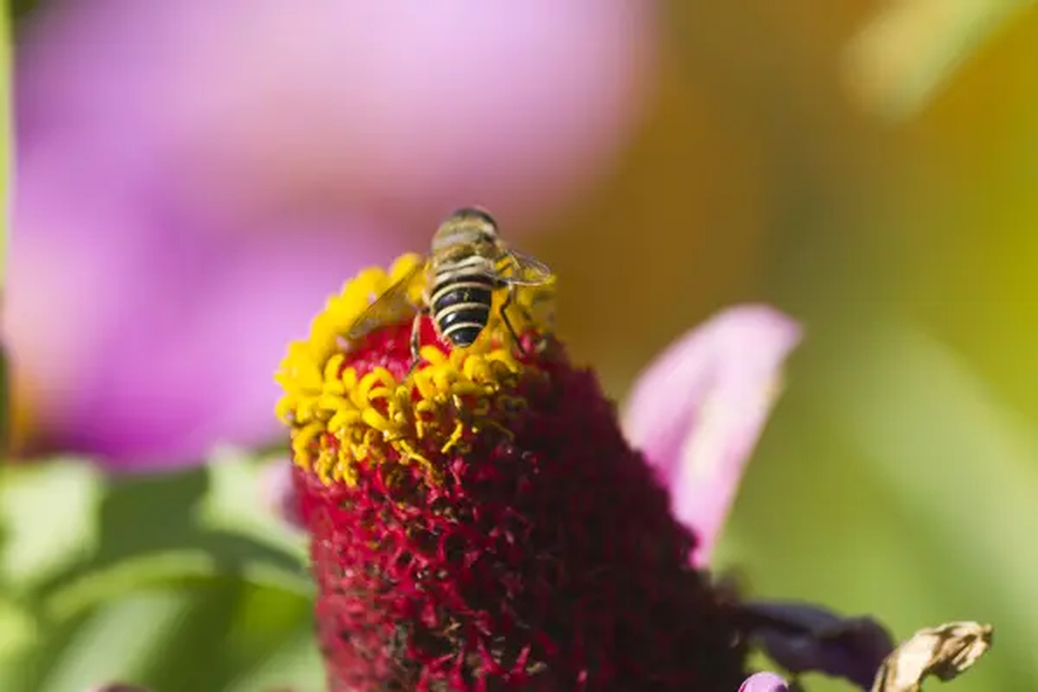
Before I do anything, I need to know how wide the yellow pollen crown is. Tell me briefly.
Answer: My estimate is 2.0cm.
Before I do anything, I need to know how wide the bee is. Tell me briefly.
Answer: My estimate is 1.3cm.
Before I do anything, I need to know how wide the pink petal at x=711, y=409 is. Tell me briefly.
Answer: My estimate is 1.1cm.
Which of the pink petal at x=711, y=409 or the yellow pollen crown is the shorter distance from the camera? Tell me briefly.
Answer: The yellow pollen crown is closer to the camera.
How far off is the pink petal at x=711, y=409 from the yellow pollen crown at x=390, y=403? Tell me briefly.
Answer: My estimate is 4.4cm.
